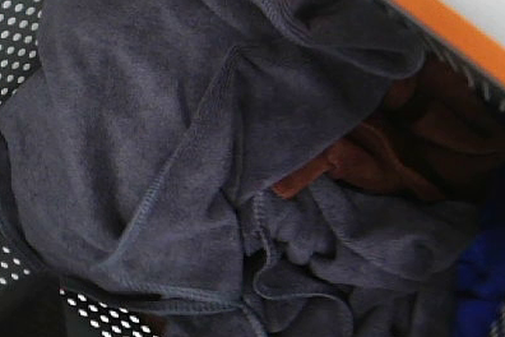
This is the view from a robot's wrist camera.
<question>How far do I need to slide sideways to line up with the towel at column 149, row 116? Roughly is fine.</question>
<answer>It's 3 in left.</answer>
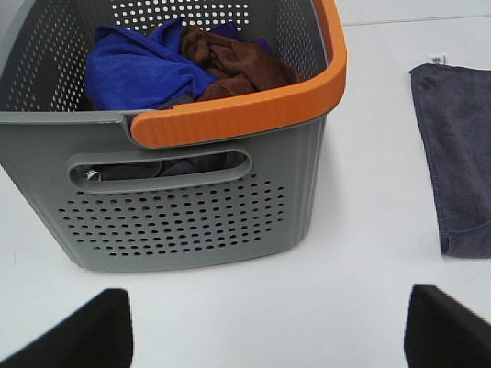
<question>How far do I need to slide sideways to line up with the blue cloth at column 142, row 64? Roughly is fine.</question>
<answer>It's 5 in left.</answer>
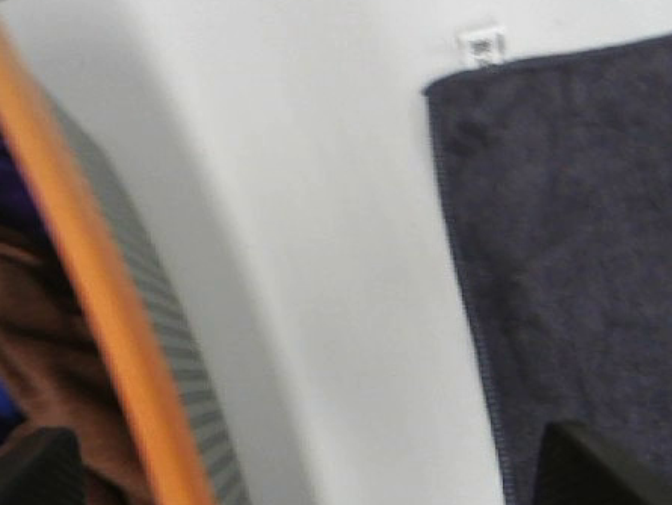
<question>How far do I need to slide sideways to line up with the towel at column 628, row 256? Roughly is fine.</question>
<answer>It's 7 in right.</answer>
